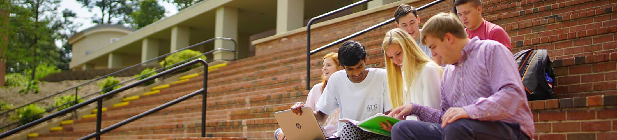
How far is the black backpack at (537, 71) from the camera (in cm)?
332.4
